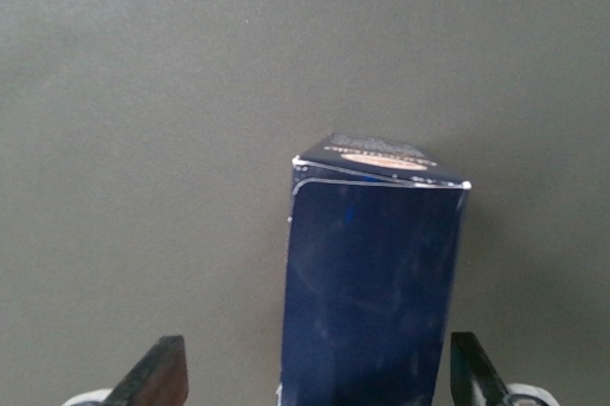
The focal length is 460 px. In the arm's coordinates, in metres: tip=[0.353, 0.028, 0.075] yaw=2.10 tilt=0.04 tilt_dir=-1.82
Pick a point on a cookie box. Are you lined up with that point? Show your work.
Cookie box: at (368, 300)
Spot straight below the gripper: (313, 334)
Error right in the image ≈ 0.018 m
Error up in the image ≈ 0.036 m
Image right, in the arm's axes = (cos(yaw), sin(yaw)) = (cos(2.10), sin(2.10)) = (-0.505, 0.863)
Image up, in the arm's axes = (-sin(yaw), cos(yaw)) = (-0.863, -0.505)
Move = error right × image right + error up × image up = 0.018 × (-0.505, 0.863) + 0.036 × (-0.863, -0.505) = (-0.040, -0.003) m
Target = tip + move = (0.353, 0.028) + (-0.040, -0.003) = (0.313, 0.025) m
Distance to move = √((-0.040)² + (-0.003)²) = 0.040 m
Lined up (within 0.02 m)? 0.040 ≥ 0.02, so no
